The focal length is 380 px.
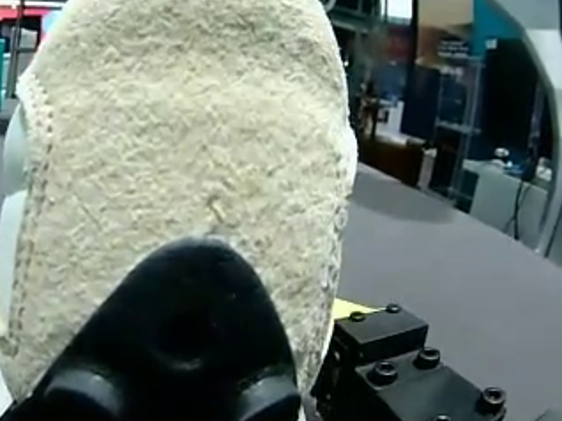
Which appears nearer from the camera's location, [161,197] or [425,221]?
[161,197]

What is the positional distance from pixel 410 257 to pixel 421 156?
144.92 inches

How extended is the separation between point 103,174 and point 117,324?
0.80 inches

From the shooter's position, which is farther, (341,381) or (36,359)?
(341,381)

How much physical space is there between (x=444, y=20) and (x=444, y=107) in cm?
236.0

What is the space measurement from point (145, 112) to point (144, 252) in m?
0.019

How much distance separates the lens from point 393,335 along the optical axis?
0.258ft

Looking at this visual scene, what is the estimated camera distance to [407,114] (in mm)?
4184

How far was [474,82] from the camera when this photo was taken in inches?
70.65

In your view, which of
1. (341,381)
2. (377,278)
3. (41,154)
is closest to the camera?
(41,154)

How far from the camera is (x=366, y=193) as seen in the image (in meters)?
0.420

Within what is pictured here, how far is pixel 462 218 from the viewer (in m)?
0.391

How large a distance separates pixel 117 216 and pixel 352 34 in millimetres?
2967

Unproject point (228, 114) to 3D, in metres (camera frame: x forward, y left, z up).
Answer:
(0.050, 0.007, 0.013)

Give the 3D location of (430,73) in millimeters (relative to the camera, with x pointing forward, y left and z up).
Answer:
(3909, -1825, 1456)

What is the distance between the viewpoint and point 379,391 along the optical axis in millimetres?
66

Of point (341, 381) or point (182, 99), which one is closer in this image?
point (182, 99)

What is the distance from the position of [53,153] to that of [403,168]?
3.849 metres

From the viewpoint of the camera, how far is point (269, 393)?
5.0 cm

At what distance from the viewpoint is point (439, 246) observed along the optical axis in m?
0.295

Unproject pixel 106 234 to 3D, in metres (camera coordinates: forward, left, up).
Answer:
(0.045, 0.022, -0.004)

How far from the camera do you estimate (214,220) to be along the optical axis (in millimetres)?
50

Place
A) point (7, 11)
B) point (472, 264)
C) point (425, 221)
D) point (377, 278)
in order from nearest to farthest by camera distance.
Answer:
point (377, 278), point (472, 264), point (425, 221), point (7, 11)
